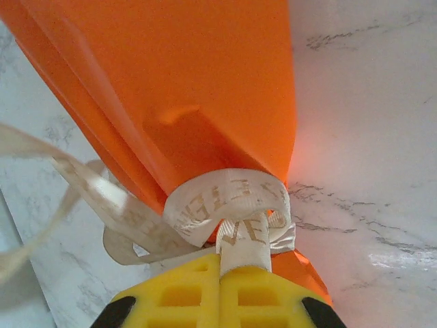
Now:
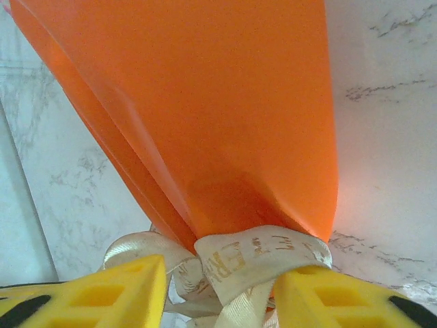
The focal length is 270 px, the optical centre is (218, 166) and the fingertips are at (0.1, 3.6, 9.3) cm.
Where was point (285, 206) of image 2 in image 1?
[243, 143]
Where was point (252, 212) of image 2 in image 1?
[211, 153]
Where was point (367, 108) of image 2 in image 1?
[326, 57]
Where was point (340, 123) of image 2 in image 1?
[301, 73]
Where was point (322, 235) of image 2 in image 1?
[280, 175]
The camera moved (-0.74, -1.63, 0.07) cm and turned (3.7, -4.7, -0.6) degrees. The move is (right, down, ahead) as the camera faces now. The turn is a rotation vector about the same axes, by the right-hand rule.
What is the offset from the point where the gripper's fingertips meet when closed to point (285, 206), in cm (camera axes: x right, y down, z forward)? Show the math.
Match in image 1: (243, 143)
Lens distortion: small
With the camera's turn undone = (243, 143) rotated by (-3.7, 4.7, 0.6) degrees = (266, 161)
Disparity in y = 161 - 206 = -45 px
Pixels from centre = 161 - 166 = -5 px
Depth = (focal length * move down - pixels from centre * move ahead) / disparity = (270 * (-1.63) - (-5) * 0.07) / (-45) = (-440.1 - (-0.35)) / (-45) = -439.75 / (-45) = 9.8 cm
Right of the camera = (x - centre x) * depth / focal length = (285 - 218) * 9.8 / 270 = 2.4 cm
Down from the camera = (y - centre y) * depth / focal length = (206 - 166) * 9.8 / 270 = 1.5 cm
Offset = (right, down, depth) - fingertips = (2.4, 1.5, 9.8) - (0.1, 3.6, 9.3) = (2.3, -2.1, 0.5) cm
Would the fingertips close on that exact spot? maybe
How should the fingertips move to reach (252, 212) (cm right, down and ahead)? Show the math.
Match in image 1: (211, 153)
Lens distortion: small
With the camera's turn undone = (211, 153) rotated by (-3.7, 4.7, 0.6) degrees = (233, 170)
Disparity in y = 170 - 212 = -42 px
Pixels from centre = 170 - 166 = 4 px
Depth = (focal length * move down - pixels from centre * move ahead) / disparity = (270 * (-1.63) - 4 * 0.07) / (-42) = (-440.1 - 0.28) / (-42) = -440.38 / (-42) = 10.5 cm
Right of the camera = (x - centre x) * depth / focal length = (252 - 218) * 10.5 / 270 = 1.3 cm
Down from the camera = (y - centre y) * depth / focal length = (212 - 166) * 10.5 / 270 = 1.8 cm
Offset = (right, down, depth) - fingertips = (1.3, 1.8, 10.5) - (0.1, 3.6, 9.3) = (1.2, -1.8, 1.2) cm
Would the fingertips close on that exact spot? no
